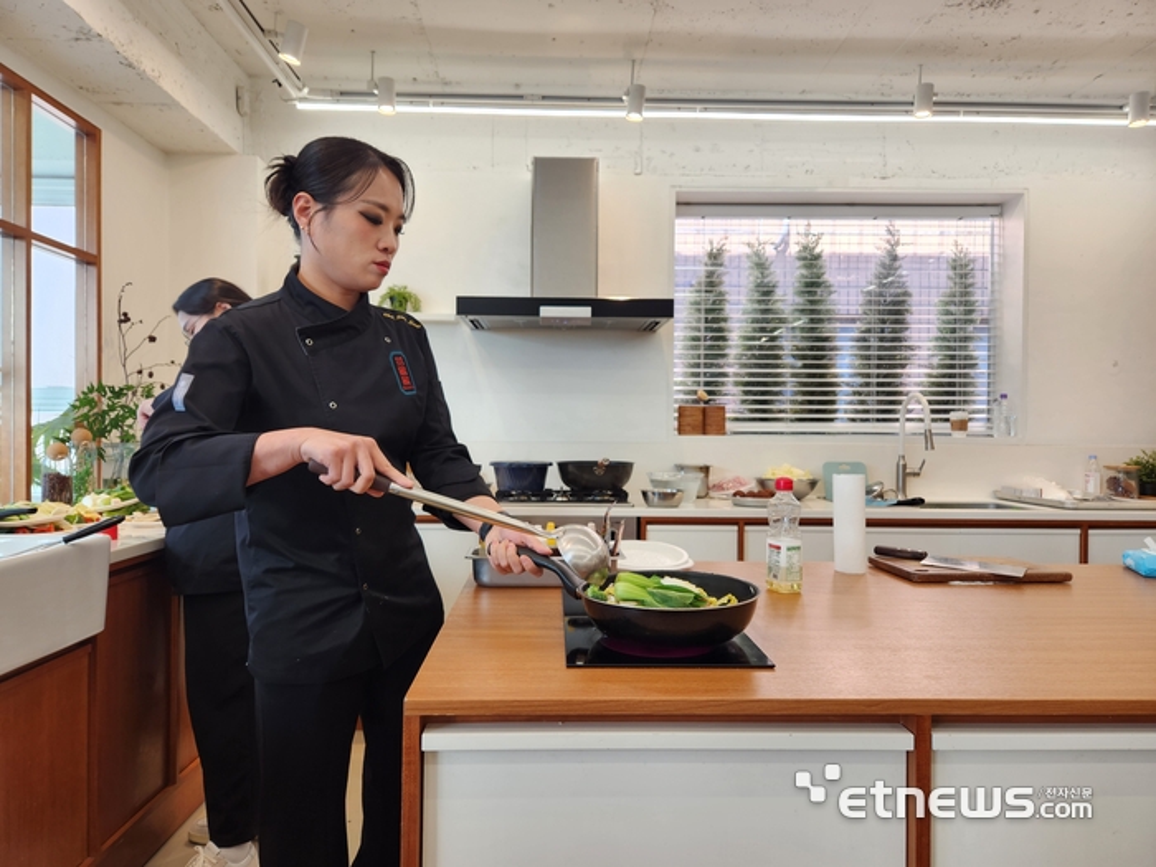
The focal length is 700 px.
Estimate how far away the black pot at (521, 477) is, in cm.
336.7
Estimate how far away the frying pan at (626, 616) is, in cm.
111.4
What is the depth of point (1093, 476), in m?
3.833
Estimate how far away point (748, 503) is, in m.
3.355
